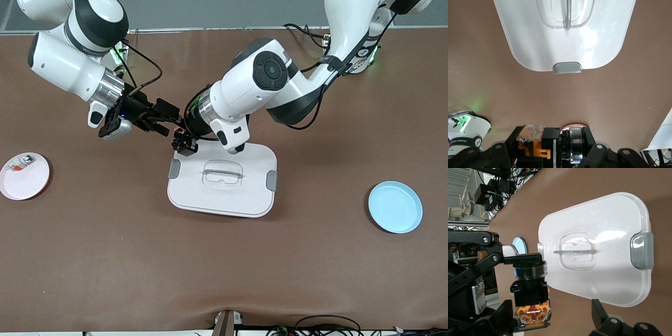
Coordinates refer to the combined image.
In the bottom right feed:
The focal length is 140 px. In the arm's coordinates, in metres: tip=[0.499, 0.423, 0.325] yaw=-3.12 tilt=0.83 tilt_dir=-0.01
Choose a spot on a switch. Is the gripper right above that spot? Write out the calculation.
Switch: at (530, 299)
Spot straight below the gripper: (551, 301)
Gap right in the image ≈ 0.011 m (measured in the arm's xy plane; from this camera angle, the point appears left of the landing spot)
Gap up in the image ≈ 0.018 m
Image right, in the arm's axes = (cos(yaw), sin(yaw)) = (cos(-3.12), sin(-3.12)) = (-1.000, -0.022)
Image up, in the arm's axes = (-sin(yaw), cos(yaw)) = (0.022, -1.000)
Move = gap right × image right + gap up × image up = 0.011 × (-1.000, -0.022) + 0.018 × (0.022, -1.000) = (-0.011, -0.018) m
New position = tip + move = (0.499, 0.423) + (-0.011, -0.018) = (0.488, 0.405) m
Distance to move = √((-0.011)² + (-0.018)²) = 0.021 m
Lined up (within 0.02 m)? 0.021 ≥ 0.02, so no
